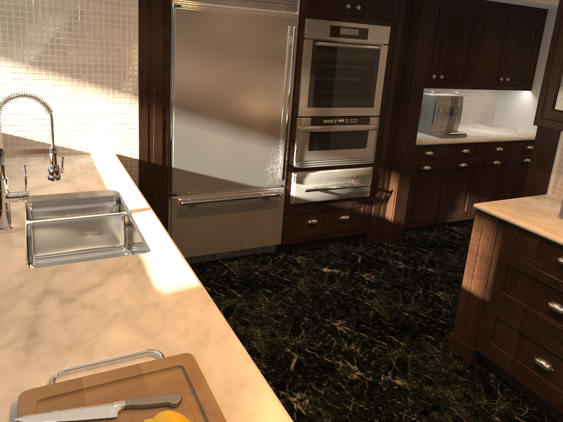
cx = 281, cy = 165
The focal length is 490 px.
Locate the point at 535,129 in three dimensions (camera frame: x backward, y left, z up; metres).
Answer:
(-5.13, -2.68, 0.38)

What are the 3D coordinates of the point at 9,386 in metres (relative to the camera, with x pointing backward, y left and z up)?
(-1.09, 0.61, -0.50)

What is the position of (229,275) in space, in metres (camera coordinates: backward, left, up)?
(-3.53, 0.38, -0.80)

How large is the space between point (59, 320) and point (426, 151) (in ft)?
11.6

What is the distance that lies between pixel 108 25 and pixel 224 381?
7.73 ft

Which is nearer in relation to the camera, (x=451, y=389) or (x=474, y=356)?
(x=451, y=389)

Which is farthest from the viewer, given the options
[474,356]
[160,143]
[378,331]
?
[160,143]

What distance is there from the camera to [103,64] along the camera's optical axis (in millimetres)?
2921

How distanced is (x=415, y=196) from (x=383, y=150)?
63 cm

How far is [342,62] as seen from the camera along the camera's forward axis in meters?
3.67

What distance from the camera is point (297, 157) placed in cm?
370

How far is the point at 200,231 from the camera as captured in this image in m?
3.51

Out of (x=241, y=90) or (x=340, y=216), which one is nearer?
(x=241, y=90)

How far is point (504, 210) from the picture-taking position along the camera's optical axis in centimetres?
255

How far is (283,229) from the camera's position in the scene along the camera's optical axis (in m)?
3.85

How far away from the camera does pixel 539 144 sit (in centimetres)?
296

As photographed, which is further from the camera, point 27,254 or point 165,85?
point 165,85

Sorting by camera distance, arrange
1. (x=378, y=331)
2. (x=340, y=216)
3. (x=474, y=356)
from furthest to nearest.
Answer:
(x=340, y=216), (x=378, y=331), (x=474, y=356)

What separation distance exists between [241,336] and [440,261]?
77.3 inches

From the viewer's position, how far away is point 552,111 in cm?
256

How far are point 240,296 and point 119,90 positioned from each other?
5.08ft

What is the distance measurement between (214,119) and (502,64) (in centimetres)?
314

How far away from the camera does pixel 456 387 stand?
255 centimetres
